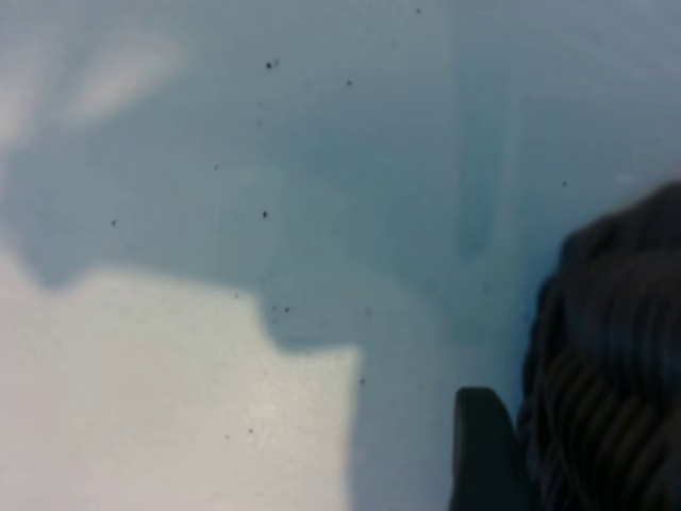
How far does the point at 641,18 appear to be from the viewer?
4.65 inches

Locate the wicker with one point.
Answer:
(616, 362)
